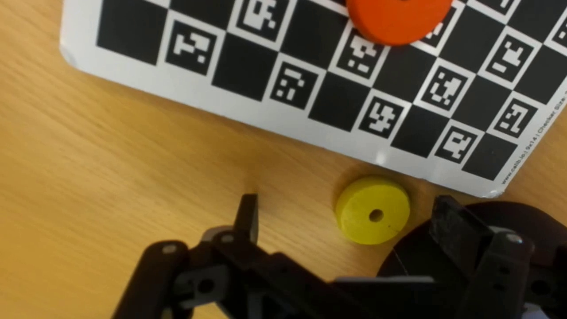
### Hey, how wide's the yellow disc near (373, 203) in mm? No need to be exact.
Probably around 36 millimetres.

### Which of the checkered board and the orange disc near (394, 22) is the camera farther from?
The checkered board sits farther back.

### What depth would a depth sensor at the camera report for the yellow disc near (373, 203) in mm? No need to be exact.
I'd say 157 millimetres.

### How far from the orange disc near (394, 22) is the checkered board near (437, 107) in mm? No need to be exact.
Around 45 millimetres.

